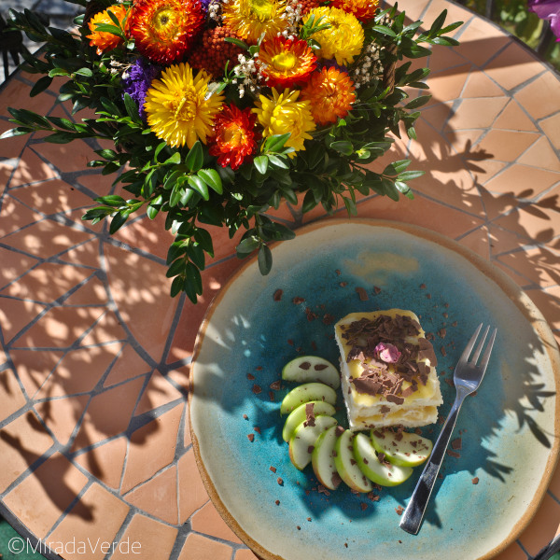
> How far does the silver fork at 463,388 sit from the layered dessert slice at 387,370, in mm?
around 55 millimeters
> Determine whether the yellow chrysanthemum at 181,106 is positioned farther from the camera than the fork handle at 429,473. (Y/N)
N
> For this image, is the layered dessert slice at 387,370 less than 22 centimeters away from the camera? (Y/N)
N
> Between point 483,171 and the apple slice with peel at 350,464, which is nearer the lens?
the apple slice with peel at 350,464
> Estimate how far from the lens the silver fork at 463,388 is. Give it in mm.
around 528 millimeters
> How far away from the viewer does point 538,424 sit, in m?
around 0.521 meters
